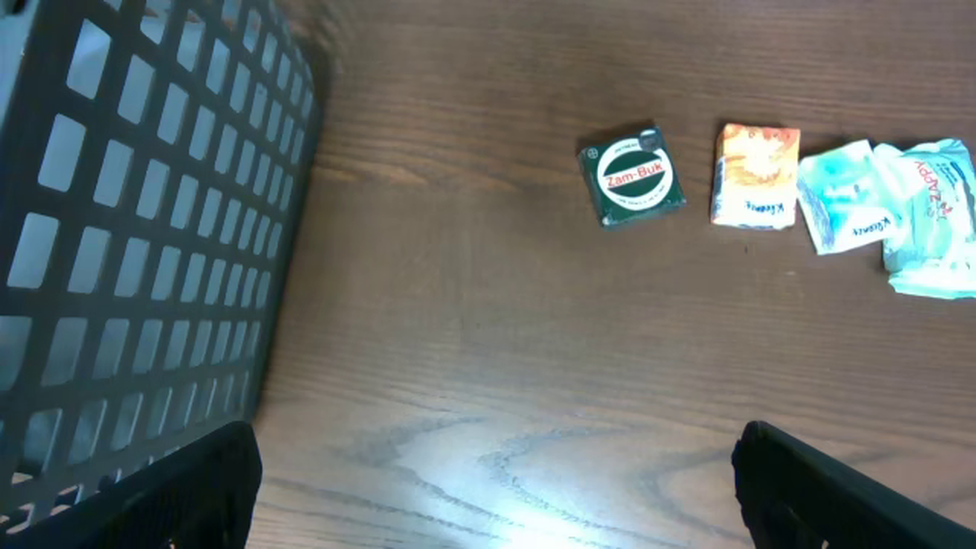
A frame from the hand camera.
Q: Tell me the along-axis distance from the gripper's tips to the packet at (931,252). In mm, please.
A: 243
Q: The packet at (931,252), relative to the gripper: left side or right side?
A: right
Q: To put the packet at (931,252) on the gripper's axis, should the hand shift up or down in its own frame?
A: down
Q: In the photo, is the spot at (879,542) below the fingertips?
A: yes
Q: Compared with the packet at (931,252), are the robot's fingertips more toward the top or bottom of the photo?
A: bottom
